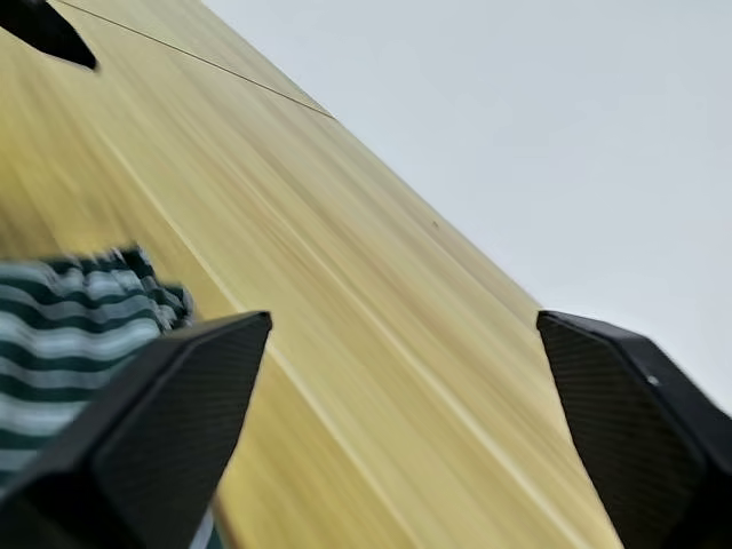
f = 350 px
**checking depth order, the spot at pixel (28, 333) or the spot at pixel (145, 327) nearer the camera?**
the spot at pixel (28, 333)

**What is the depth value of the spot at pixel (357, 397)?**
26.8 cm

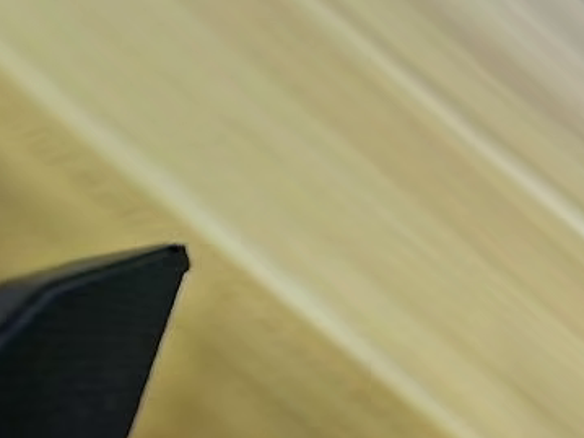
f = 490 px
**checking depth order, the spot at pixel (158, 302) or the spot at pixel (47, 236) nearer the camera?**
the spot at pixel (158, 302)

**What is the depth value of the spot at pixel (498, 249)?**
18.0 cm

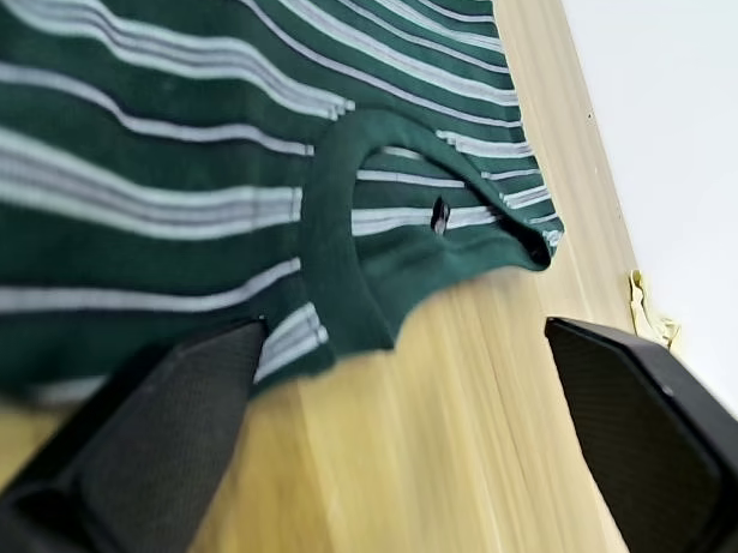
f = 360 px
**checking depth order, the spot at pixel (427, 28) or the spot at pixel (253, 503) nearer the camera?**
the spot at pixel (253, 503)

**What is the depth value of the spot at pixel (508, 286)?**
24.0 cm

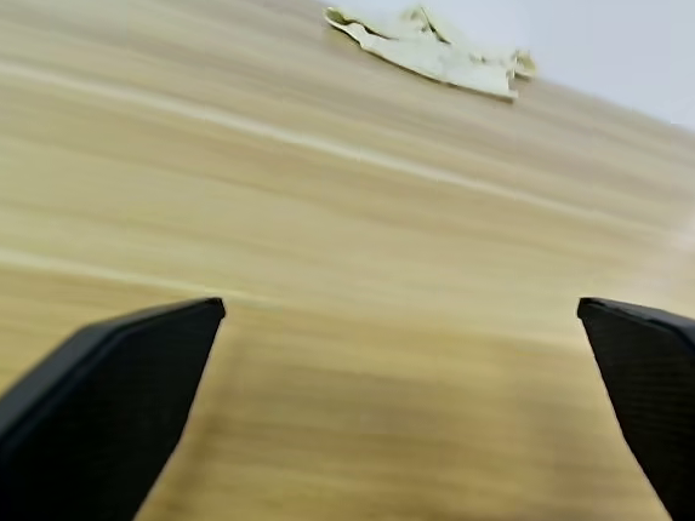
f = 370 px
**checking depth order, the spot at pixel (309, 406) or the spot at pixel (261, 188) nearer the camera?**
the spot at pixel (309, 406)

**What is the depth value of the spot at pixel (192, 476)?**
9.2 cm

